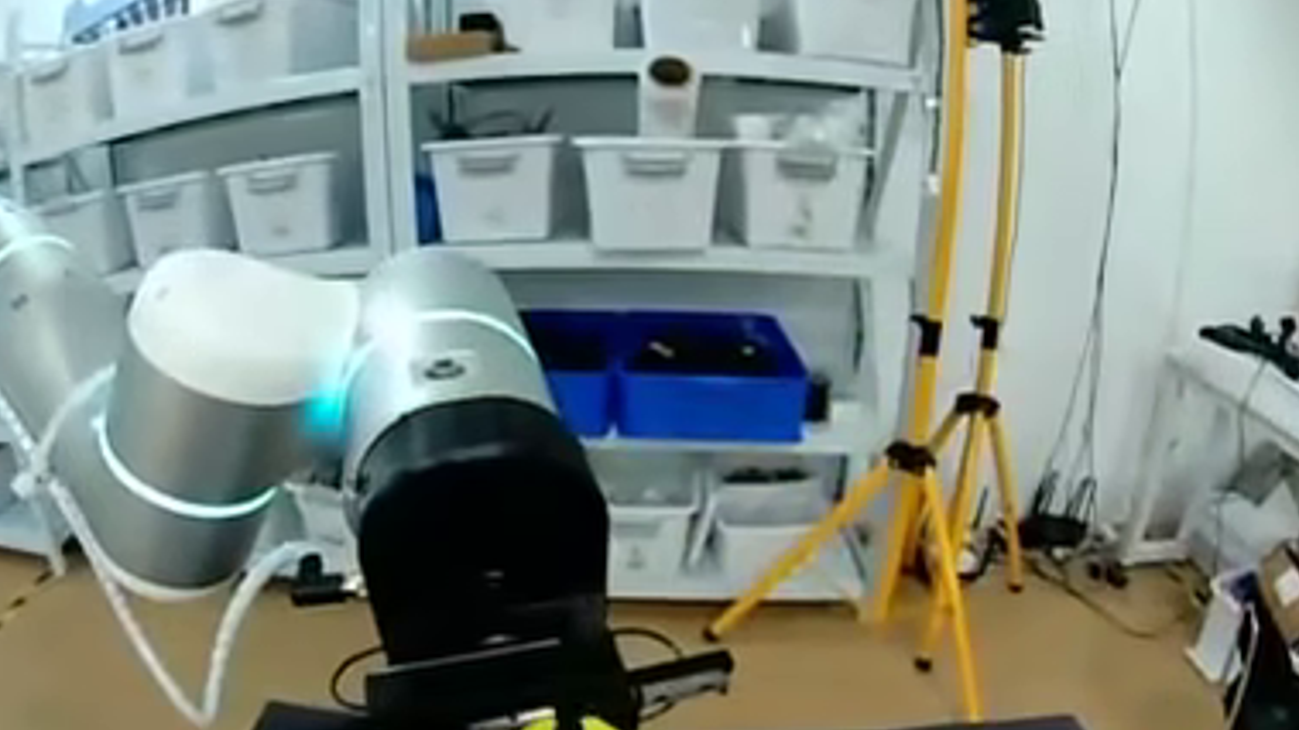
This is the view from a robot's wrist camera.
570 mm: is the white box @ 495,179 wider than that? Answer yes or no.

no

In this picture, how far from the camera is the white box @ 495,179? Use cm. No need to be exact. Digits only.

146

